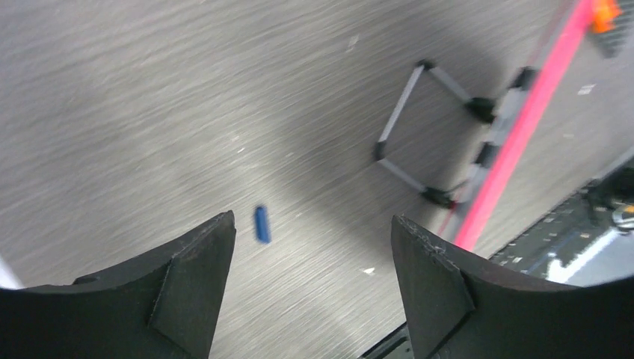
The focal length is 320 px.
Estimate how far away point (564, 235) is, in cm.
55.6
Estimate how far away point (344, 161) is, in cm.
40.8
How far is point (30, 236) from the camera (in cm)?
30.2
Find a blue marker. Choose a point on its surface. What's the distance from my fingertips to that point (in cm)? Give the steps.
Where the fingertips would meet: pixel (311, 220), depth ~ 14.9 cm
Blue marker: pixel (262, 231), depth ~ 37.3 cm
Ahead = object depth - fingertip depth = 37.3 - 14.9 = 22.4 cm
Right of the fingertips ~ -6.0 cm
Down from the fingertips ~ 4.0 cm
Straight-line distance = sqrt(ahead**2 + right**2 + down**2) = sqrt(22.4**2 + (-6.0)**2 + 4.0**2) = 23.5 cm
